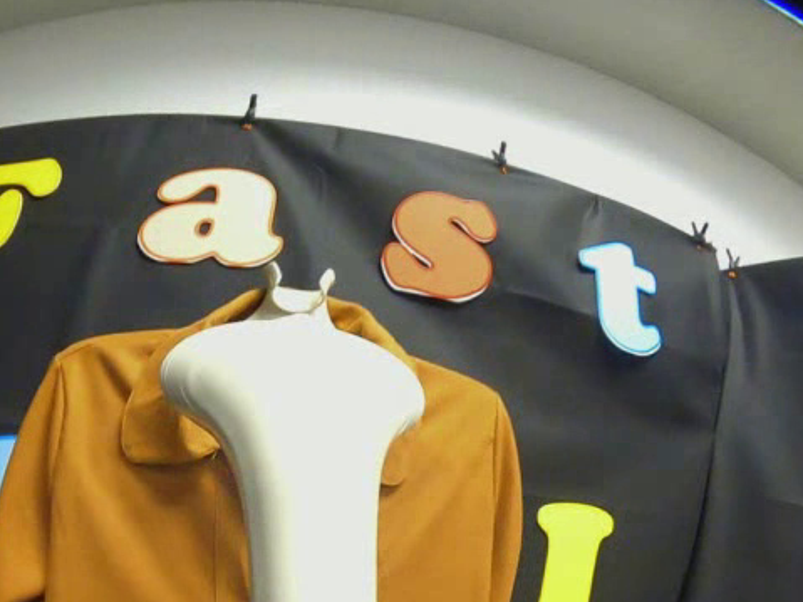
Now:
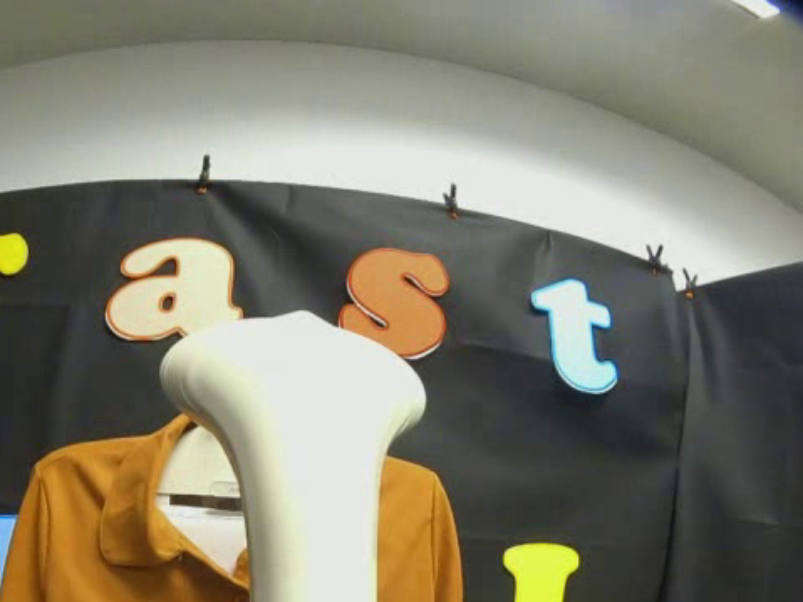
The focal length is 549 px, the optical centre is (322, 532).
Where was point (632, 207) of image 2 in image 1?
[679, 185]
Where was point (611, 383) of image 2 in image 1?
[654, 347]
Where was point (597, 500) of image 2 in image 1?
[634, 465]
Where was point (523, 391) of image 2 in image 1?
[567, 347]
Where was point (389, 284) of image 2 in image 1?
[437, 226]
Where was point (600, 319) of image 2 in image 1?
[646, 284]
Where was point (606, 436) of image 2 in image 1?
[646, 402]
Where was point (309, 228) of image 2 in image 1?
[356, 168]
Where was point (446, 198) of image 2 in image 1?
[496, 155]
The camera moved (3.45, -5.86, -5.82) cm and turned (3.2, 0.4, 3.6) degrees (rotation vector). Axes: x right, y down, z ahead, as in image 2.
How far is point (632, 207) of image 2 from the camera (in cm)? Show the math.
In image 1: (679, 185)
Lens distortion: too large to triangulate
Depth by eye ≈ 100.4 cm
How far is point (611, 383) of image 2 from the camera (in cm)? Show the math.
In image 1: (654, 347)
Lens distortion: too large to triangulate
Depth by eye ≈ 95.1 cm
